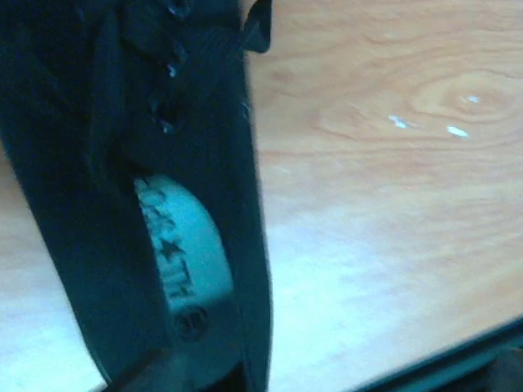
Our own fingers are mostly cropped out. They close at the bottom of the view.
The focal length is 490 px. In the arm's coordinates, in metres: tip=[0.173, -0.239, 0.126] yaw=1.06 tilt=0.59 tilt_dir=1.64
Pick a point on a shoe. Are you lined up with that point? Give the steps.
Shoe: at (92, 13)
Where the gripper would land: (198, 256)
Gap right in the image ≈ -0.035 m
Gap up in the image ≈ 0.085 m
Image right, in the arm's axes = (cos(yaw), sin(yaw)) = (cos(1.06), sin(1.06)) = (0.489, 0.872)
Image up, in the arm's axes = (-sin(yaw), cos(yaw)) = (-0.872, 0.489)
Move = gap right * image right + gap up * image up = -0.035 * (0.489, 0.872) + 0.085 * (-0.872, 0.489) = (-0.091, 0.011) m
New position = tip + move = (0.173, -0.239) + (-0.091, 0.011) = (0.082, -0.228) m
Distance to move = sqrt((-0.091)^2 + 0.011^2) = 0.092 m
Lined up (within 0.02 m)? 0.092 >= 0.02, so no
